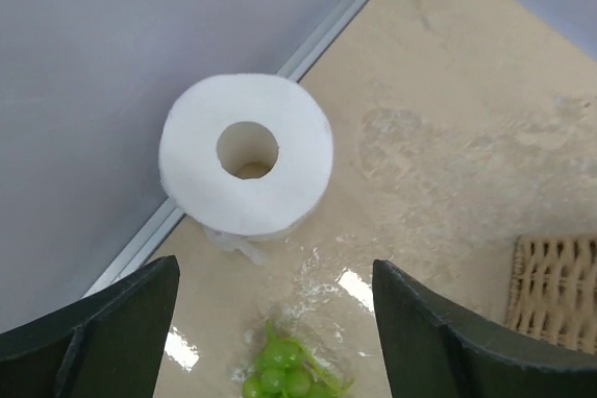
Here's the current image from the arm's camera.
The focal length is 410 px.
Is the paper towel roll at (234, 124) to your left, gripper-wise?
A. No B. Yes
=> B
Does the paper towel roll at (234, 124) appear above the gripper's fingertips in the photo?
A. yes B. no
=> A
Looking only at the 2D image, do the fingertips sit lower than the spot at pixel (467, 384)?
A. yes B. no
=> B
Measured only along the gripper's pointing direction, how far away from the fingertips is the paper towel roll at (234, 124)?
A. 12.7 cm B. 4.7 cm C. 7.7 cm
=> A
